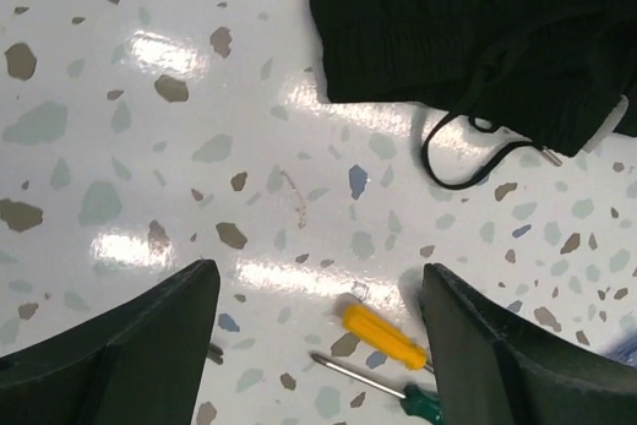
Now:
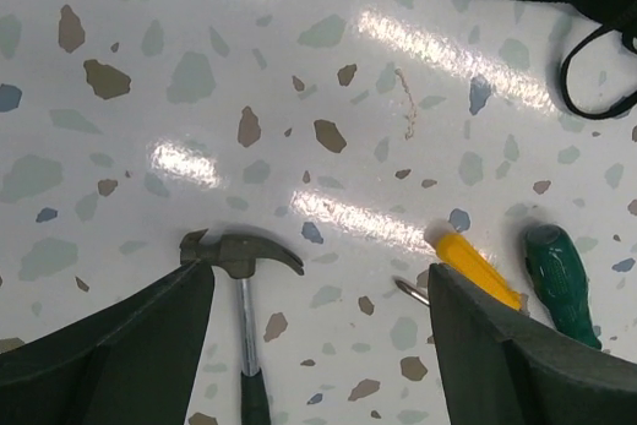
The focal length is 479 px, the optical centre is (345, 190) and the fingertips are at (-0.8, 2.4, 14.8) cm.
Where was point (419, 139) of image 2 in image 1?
[312, 226]
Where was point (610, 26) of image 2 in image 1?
[455, 113]
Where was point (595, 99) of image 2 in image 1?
[458, 172]
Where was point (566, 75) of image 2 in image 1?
[427, 156]
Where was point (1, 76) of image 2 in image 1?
out of view
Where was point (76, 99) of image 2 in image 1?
out of view
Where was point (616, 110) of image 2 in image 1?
[477, 178]
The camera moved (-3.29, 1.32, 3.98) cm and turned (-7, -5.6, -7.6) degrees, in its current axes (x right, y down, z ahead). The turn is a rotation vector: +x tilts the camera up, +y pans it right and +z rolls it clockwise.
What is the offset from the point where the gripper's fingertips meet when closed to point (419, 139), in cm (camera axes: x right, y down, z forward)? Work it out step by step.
In image 1: (312, 226)
Lens distortion: small
Corrected for the turn = (312, 226) rotated by (7, 5.6, 7.6) degrees = (358, 166)
Disparity in x = 358 − 419 = -61 px
Pixels from centre = 358 − 345 = 13 px
Depth = (focal length × move right − pixels from centre × move ahead) ÷ disparity = (479 × (-3.29) − 13 × 3.98) ÷ (-61) = (-1575.91 − 51.74) ÷ (-61) = -1627.65 ÷ (-61) = 26.7 cm
Right of the camera = (x − centre x) × depth ÷ focal length = (419 − 345) × 26.7 ÷ 479 = 4.1 cm
Down from the camera = (y − centre y) × depth ÷ focal length = (139 − 190) × 26.7 ÷ 479 = -2.8 cm
From the fingertips = (right, down, depth) − fingertips = (4.1, -2.8, 26.7) − (-0.8, 2.4, 14.8) = (4.9, -5.2, 11.9) cm
If I closed now, would that point be between the fingertips? no
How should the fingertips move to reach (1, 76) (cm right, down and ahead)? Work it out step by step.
In image 1: out of view, so can't triangulate
Estimated depth ≈ 22.6 cm
Right of the camera ≈ -16.5 cm
Down from the camera ≈ -5.4 cm
From the fingertips = (right, down, depth) − fingertips = (-16.5, -5.4, 22.6) − (-0.8, 2.4, 14.8) = (-15.7, -7.8, 7.8) cm
If I closed now, would that point be between the fingertips? no
